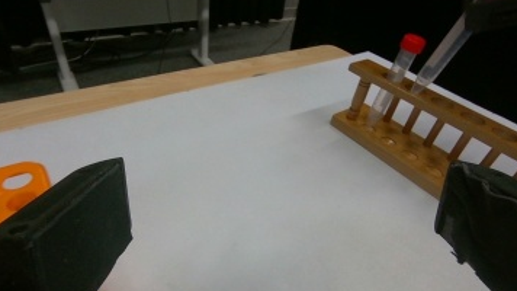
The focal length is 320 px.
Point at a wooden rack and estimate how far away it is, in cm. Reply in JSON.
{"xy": [407, 150], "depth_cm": 36.5}
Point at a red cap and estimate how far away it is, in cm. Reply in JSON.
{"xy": [414, 42], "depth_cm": 30.6}
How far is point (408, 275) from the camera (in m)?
0.257
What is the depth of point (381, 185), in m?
0.336
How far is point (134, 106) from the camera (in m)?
0.393
